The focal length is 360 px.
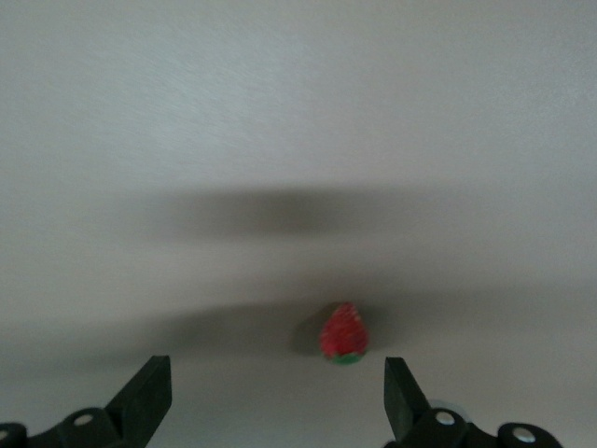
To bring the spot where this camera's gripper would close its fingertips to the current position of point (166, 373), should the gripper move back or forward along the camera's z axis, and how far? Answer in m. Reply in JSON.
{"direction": "back", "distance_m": 0.018}

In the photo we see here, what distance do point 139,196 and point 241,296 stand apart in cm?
8.5

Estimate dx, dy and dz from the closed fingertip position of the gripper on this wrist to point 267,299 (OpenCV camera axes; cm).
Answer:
(-1.1, -1.7, 6.7)

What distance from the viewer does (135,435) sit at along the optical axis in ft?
0.386

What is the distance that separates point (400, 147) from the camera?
22.1 cm

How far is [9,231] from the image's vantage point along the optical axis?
0.671ft

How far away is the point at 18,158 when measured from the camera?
19.8 centimetres

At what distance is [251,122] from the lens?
20.8 centimetres

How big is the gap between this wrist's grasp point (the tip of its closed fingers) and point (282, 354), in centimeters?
7.9

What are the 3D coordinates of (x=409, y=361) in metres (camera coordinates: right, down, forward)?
(0.076, 0.094, 0.253)

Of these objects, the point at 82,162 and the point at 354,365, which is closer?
the point at 82,162

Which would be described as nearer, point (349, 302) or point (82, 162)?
point (82, 162)

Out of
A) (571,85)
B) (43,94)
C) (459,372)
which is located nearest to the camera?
(43,94)

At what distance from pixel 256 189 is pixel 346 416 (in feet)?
0.565

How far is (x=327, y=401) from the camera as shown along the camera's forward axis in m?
0.252

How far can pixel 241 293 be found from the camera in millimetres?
228

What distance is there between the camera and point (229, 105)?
0.205 metres

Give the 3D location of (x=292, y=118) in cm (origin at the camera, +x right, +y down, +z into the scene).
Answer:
(-0.5, -6.4, 21.0)

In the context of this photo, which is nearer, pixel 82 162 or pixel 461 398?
pixel 82 162

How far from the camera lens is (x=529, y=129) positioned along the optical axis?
9.00 inches

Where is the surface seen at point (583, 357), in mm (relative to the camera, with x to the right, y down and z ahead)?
(212, 98, 270)

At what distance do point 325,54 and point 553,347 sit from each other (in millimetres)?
262

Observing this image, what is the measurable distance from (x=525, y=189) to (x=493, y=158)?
0.105 ft

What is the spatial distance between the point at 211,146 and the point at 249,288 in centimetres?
9.0

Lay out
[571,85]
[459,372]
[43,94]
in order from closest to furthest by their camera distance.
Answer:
[43,94], [571,85], [459,372]

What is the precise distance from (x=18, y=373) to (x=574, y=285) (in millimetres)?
375

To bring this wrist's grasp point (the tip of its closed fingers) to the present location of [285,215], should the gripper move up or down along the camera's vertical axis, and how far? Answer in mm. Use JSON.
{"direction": "up", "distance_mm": 70}
